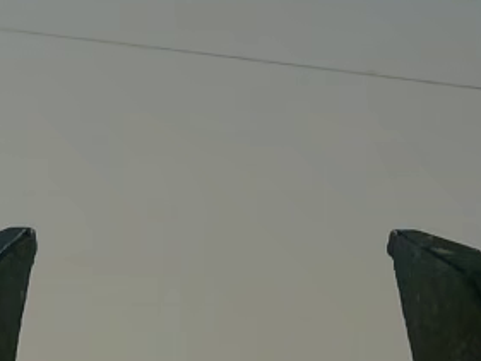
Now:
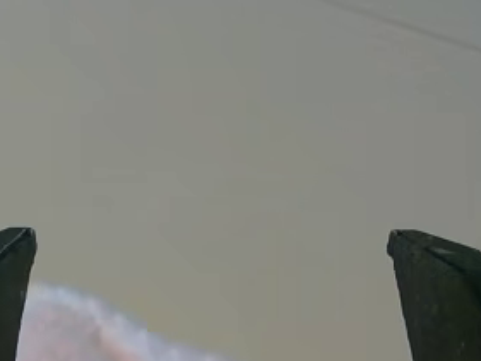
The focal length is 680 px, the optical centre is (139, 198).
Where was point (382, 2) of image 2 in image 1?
[127, 35]
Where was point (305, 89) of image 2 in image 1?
[70, 124]
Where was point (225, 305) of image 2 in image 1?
[26, 336]
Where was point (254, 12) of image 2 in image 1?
[11, 65]
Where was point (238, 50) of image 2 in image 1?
[1, 102]
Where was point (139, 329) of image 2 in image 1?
out of view
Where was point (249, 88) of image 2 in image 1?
[17, 133]
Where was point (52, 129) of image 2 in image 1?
out of view
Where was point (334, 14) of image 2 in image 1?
[86, 53]
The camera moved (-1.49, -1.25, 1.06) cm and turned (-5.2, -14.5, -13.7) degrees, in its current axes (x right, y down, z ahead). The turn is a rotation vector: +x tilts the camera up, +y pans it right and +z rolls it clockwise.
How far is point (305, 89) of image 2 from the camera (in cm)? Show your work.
Match in image 1: (70, 124)
Lens distortion: small
Without the rotation = (70, 124) rotated by (5.2, 14.5, 13.7) degrees = (270, 66)
Disparity in x = 270 - 305 = -35 px
Pixels from centre = 270 - 139 = 131 px
Depth = (focal length × move right - pixels from centre × move ahead) / disparity = (680 × (-1.49) - 131 × 1.06) / (-35) = (-1013.2 - 138.86) / (-35) = -1152.06 / (-35) = 32.9 cm
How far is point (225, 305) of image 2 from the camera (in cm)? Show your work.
Match in image 1: (26, 336)
Lens distortion: small
Without the rotation = (26, 336) rotated by (5.2, 14.5, 13.7) degrees = (177, 262)
Disparity in x = 177 - 225 = -48 px
Pixels from centre = 177 - 139 = 38 px
Depth = (focal length × move right - pixels from centre × move ahead) / disparity = (680 × (-1.49) - 38 × 1.06) / (-48) = (-1013.2 - 40.28) / (-48) = -1053.48 / (-48) = 21.9 cm
